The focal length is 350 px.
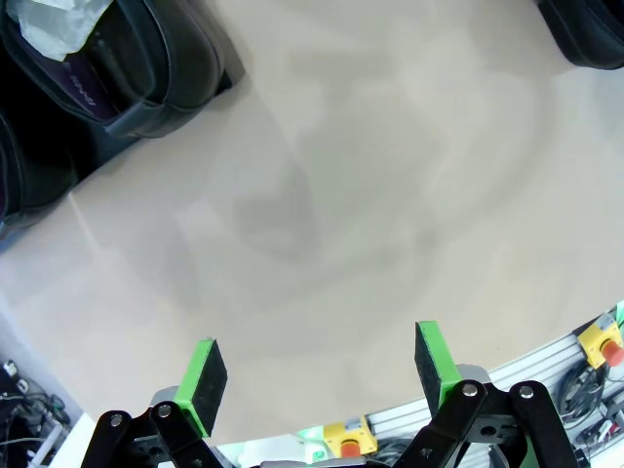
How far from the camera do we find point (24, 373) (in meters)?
1.71

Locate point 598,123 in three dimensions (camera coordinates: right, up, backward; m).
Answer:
(0.289, 0.118, -0.261)

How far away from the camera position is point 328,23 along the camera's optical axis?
0.824ft

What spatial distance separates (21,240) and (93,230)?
5.13 inches

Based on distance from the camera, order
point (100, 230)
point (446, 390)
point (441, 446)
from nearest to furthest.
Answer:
point (441, 446)
point (446, 390)
point (100, 230)

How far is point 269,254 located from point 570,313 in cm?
35.6

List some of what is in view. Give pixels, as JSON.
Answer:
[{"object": "parked shoes", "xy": [146, 58]}]

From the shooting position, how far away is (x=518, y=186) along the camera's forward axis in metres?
0.29

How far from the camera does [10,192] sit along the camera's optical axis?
150 mm

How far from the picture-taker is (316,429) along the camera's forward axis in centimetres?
56.2

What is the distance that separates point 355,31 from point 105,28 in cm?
19.0

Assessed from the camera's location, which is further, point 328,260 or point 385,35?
point 328,260

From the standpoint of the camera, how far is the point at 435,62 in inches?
10.16

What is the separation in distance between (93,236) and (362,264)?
0.919 ft

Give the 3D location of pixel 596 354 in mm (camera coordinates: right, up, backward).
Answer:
(491, -199, -450)

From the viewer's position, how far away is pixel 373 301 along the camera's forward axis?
0.34 meters

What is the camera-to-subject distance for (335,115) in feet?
0.91

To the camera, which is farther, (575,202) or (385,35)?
(575,202)
